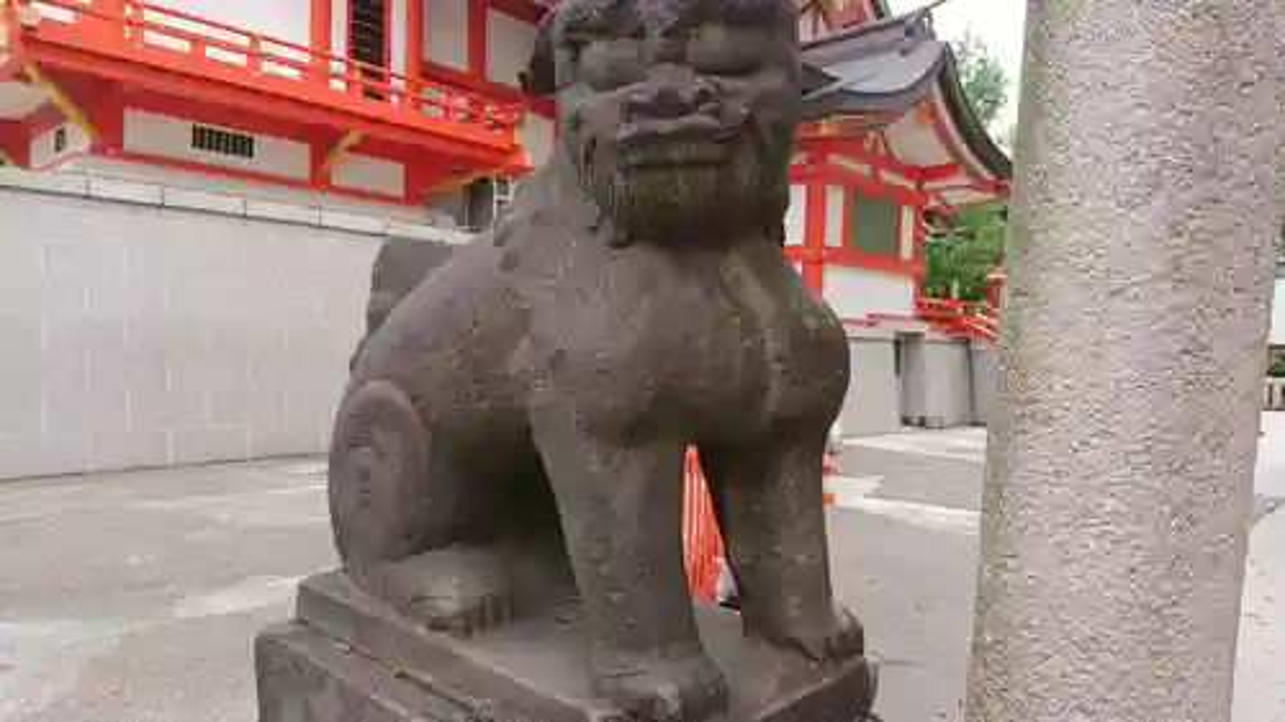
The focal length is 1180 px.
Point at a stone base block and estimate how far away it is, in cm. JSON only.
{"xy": [502, 666], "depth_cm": 141.1}
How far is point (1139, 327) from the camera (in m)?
1.15
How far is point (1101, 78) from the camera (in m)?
1.15
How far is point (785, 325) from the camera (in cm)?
137.4
